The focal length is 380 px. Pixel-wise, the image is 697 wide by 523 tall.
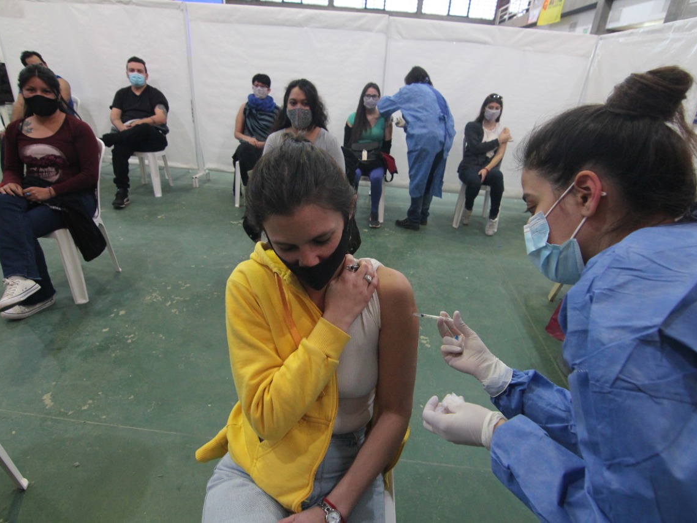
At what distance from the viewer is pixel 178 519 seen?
1289mm

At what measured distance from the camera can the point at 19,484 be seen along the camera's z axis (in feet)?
4.39

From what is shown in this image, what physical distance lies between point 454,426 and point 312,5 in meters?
13.3

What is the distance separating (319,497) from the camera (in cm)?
92

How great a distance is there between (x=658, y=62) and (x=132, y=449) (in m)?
4.85

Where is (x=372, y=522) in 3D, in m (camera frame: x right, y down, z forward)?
(0.06, 0.62, 0.90)

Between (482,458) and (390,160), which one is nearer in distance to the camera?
(482,458)

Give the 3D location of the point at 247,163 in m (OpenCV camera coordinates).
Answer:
(-1.08, -1.05, 4.09)

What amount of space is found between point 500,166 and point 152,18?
4.42m

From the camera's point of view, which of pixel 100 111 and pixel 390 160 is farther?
pixel 100 111

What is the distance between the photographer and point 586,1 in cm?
695

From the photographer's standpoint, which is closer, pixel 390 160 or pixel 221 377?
pixel 221 377

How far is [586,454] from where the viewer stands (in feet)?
1.94

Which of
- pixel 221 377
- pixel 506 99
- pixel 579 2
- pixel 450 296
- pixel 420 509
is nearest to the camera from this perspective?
pixel 420 509

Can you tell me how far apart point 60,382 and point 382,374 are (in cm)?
170

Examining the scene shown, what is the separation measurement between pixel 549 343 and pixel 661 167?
6.17 feet

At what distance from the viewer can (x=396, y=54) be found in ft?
14.5

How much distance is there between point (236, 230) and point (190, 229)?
42 cm

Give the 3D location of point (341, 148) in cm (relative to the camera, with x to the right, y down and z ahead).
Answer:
(-6, -91, 306)

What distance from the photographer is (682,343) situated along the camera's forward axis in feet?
1.62

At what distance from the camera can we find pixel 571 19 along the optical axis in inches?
305

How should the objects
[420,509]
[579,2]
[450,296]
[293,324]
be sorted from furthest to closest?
[579,2]
[450,296]
[420,509]
[293,324]

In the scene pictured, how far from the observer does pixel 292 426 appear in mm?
857
